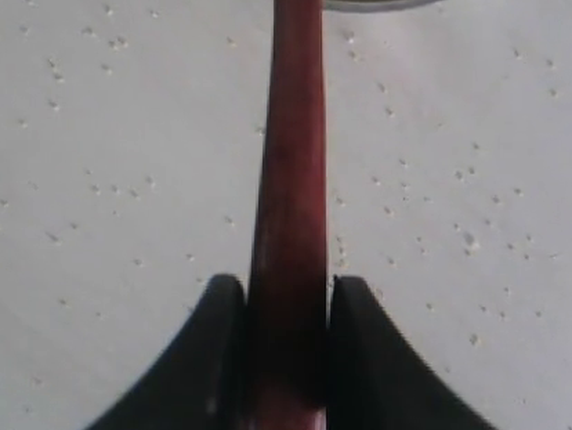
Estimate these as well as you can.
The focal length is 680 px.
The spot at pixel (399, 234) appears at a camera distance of 0.261 m.
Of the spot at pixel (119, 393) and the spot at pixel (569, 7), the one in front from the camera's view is the spot at pixel (569, 7).
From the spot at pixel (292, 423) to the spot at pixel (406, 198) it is 0.161 m.
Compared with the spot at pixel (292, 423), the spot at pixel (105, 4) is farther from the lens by 0.118 m.
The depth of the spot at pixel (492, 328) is 0.278 m.
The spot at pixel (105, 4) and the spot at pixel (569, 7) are 0.161 m apart.
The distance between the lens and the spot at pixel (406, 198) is 0.256 m.
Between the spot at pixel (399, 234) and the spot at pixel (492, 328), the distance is 0.056 m.
